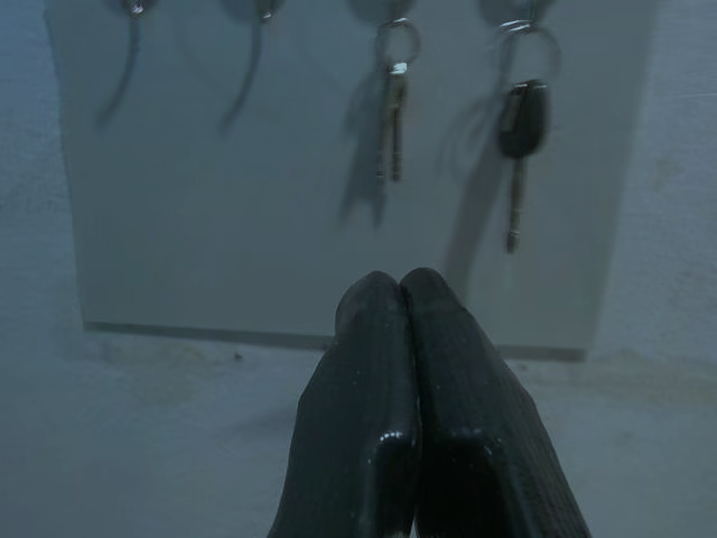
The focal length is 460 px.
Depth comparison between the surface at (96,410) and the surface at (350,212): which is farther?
the surface at (96,410)
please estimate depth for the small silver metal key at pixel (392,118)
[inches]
8.3 inches
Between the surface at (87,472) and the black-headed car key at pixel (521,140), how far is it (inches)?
12.4 inches
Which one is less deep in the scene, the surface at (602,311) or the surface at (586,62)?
the surface at (586,62)
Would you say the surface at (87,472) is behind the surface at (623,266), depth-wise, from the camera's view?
yes
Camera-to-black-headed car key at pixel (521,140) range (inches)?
8.0 inches
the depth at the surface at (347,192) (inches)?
8.7 inches
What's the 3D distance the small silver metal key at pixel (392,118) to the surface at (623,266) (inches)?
5.5 inches
